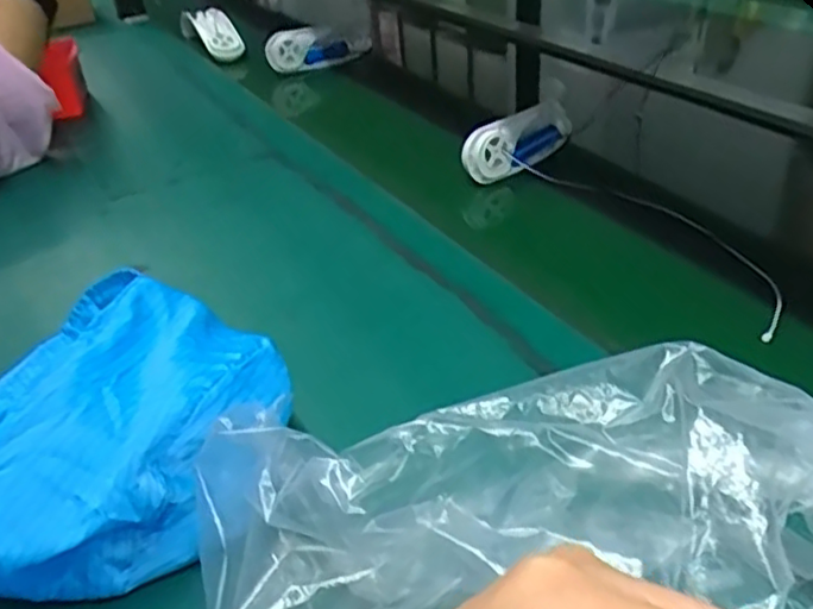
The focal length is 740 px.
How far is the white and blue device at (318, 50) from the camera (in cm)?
102.3
